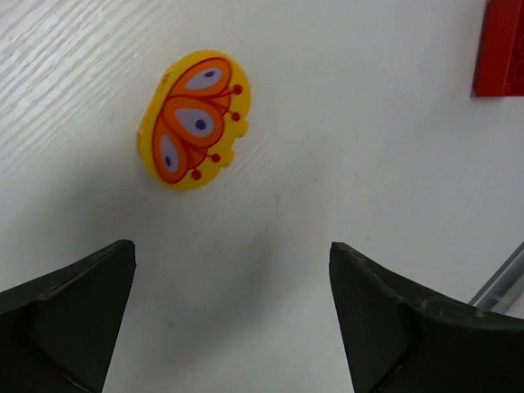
**Question:** Test item: indicate whether the red lego is located left or right of the gripper.
(1) right
(2) left
**Answer:** (1)

**Question:** Suppose you drive the end effector forward by 0.23 m. Would you still come up short of the red lego?
(1) Yes
(2) No
**Answer:** (2)

